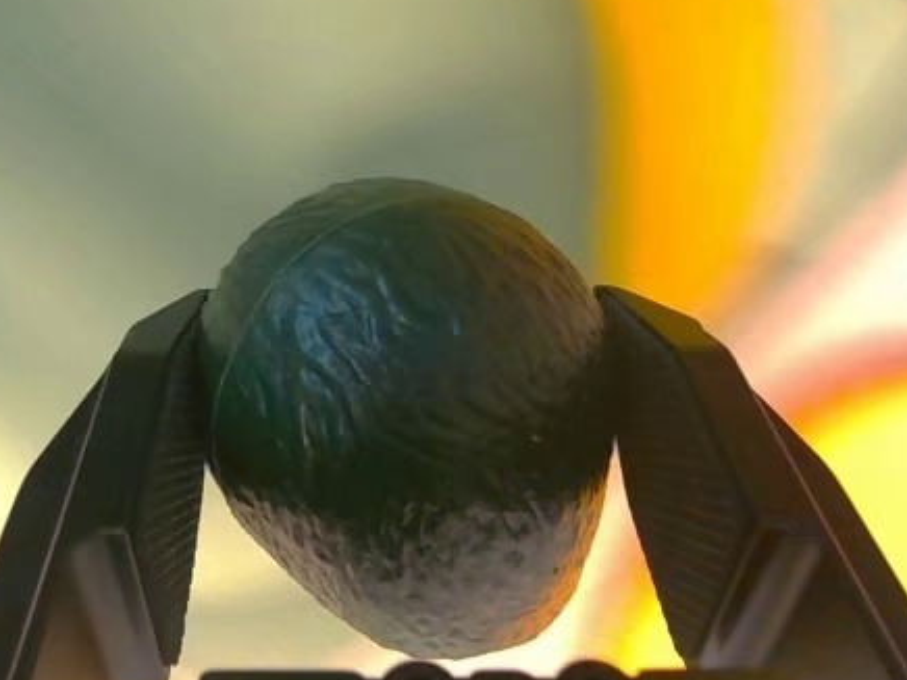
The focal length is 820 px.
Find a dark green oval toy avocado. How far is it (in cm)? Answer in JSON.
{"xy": [410, 435], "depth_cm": 9.4}
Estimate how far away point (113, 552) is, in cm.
8.0
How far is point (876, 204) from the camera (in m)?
0.224
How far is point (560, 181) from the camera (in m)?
0.195
